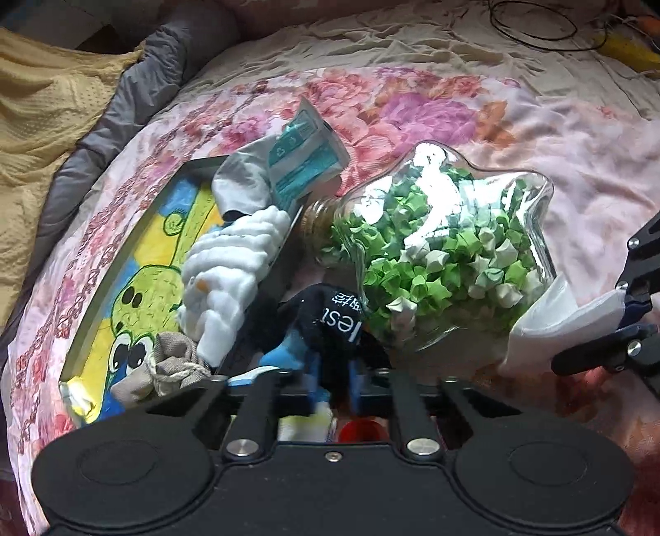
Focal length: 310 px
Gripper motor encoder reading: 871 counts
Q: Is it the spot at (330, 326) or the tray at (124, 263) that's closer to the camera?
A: It's the spot at (330, 326).
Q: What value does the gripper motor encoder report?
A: 871 counts
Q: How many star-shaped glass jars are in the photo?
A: There is one star-shaped glass jar.
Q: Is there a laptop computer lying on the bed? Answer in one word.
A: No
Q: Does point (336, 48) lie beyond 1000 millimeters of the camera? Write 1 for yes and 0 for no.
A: 0
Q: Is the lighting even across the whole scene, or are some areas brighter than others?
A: The lighting is uneven, with some bright areas and others in shadow.
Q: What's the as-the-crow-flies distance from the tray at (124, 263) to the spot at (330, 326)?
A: I get 331 millimeters.
